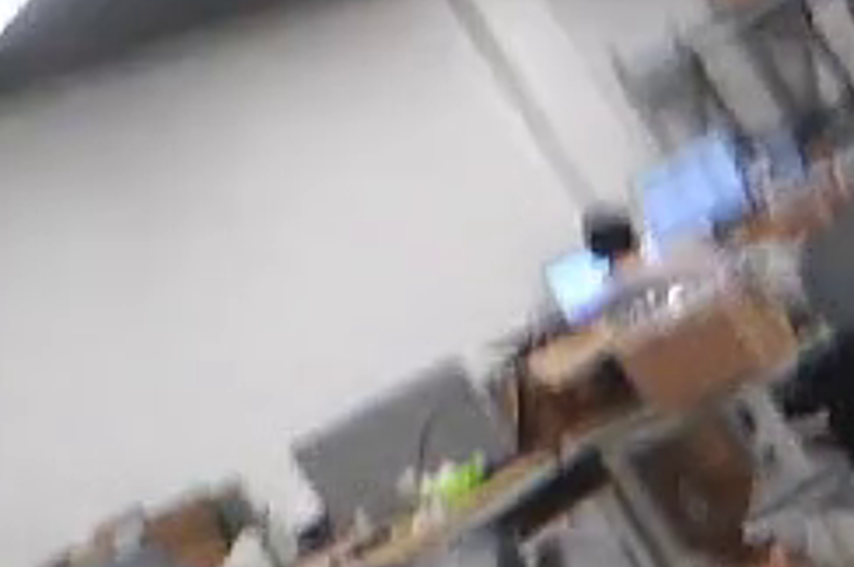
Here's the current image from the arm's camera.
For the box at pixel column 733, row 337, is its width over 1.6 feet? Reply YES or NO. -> NO.
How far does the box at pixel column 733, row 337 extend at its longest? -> 1.2 feet.
